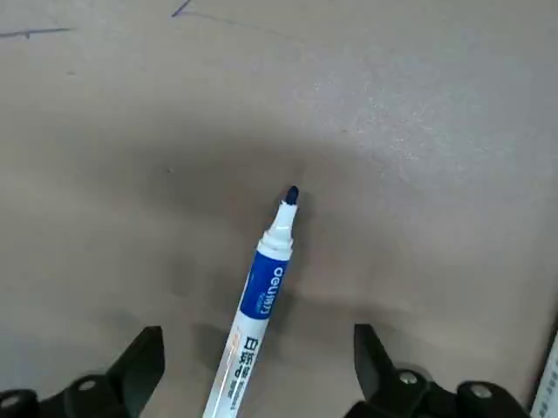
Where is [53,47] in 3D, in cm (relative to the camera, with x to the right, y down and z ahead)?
(-9.8, -7.1, 14.5)

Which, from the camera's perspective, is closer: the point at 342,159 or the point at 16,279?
the point at 342,159

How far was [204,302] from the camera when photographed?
159 millimetres

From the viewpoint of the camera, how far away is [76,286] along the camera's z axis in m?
0.164

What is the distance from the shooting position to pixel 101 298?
0.164 m

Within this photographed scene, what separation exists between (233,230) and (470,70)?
11.6cm

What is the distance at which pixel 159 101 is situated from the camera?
14.4 cm

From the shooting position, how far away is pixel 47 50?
146 millimetres

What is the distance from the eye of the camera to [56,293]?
166 millimetres

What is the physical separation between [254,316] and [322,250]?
41 millimetres

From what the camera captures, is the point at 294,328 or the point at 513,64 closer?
the point at 513,64

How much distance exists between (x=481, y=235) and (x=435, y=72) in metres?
0.069

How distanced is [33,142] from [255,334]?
0.134m

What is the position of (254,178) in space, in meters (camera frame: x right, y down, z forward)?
(-0.011, -0.014, 0.146)

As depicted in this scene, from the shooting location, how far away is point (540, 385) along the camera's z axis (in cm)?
14.6

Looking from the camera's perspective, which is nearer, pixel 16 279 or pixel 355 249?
pixel 355 249

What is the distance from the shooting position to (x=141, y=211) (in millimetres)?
154

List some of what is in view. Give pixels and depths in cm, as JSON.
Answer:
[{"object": "marker", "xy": [253, 317], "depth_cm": 14.5}]
